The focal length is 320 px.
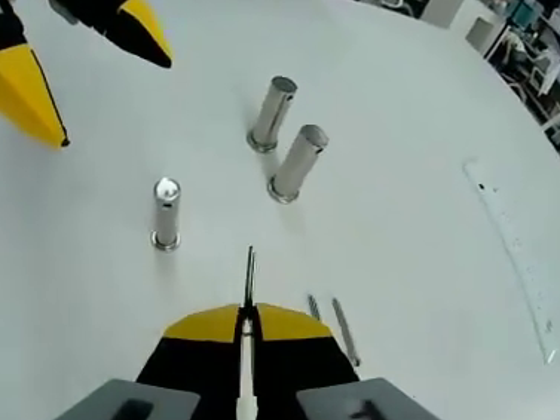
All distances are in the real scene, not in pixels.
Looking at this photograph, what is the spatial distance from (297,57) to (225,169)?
209 mm

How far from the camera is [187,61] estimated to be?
0.961 ft

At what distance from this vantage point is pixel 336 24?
1.511ft

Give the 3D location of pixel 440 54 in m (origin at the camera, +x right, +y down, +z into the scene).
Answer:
(0.377, -0.329, 0.582)

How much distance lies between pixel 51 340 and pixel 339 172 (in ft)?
0.848

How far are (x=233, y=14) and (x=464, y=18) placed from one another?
347.3 centimetres

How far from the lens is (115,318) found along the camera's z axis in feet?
0.530

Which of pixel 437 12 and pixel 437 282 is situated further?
pixel 437 12

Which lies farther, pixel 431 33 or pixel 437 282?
pixel 431 33

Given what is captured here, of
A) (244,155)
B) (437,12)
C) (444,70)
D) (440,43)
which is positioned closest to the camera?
(244,155)

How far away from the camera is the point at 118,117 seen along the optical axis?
23.0 cm

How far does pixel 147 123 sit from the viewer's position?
0.779 ft

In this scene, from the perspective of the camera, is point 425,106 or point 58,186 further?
point 425,106

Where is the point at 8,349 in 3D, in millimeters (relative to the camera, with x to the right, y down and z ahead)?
(-155, 94, 122)

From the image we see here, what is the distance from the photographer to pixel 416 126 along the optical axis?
0.370 metres

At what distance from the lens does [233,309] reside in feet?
0.360

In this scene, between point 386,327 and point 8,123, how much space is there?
0.351 meters

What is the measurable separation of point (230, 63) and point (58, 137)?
25.7cm

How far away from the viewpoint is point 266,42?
35.7cm

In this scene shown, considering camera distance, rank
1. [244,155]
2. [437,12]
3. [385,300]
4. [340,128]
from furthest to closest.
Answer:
[437,12]
[340,128]
[244,155]
[385,300]

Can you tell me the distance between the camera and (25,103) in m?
0.083

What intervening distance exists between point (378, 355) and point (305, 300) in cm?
7.2

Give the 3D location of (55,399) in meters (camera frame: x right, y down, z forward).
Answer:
(-0.120, 0.117, 0.123)
